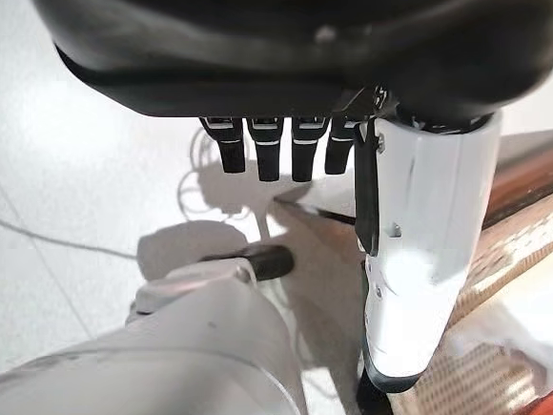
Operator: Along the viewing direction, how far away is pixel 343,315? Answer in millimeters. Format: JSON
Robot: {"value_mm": 623}
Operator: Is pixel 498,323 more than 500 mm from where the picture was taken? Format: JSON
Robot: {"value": false}
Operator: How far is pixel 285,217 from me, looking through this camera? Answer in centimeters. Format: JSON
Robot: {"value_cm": 60}
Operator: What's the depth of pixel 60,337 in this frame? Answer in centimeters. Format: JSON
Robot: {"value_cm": 54}
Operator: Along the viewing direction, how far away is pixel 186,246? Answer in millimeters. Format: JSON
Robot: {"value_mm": 574}
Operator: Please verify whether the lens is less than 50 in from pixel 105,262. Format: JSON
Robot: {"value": true}
